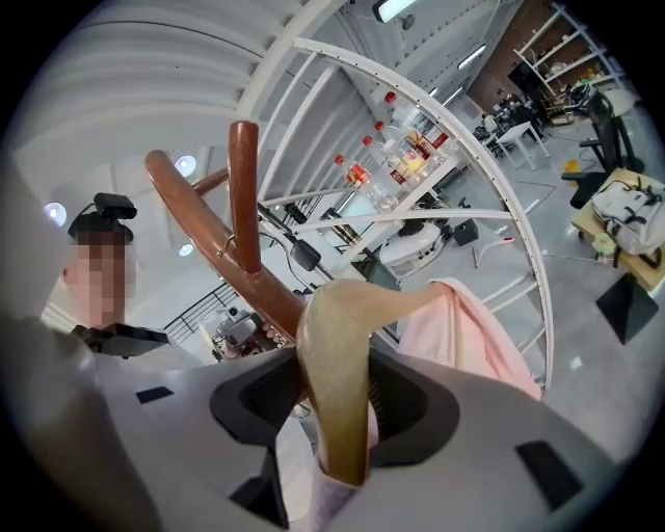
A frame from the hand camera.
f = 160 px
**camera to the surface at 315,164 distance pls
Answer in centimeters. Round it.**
67 cm

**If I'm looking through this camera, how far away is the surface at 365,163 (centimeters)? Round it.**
118 cm

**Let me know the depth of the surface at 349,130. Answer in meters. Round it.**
0.60 m

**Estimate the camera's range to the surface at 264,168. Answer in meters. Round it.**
0.51 m

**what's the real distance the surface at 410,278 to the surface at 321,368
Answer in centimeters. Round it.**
98 cm

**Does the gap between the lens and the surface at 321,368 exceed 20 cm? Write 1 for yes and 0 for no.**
0

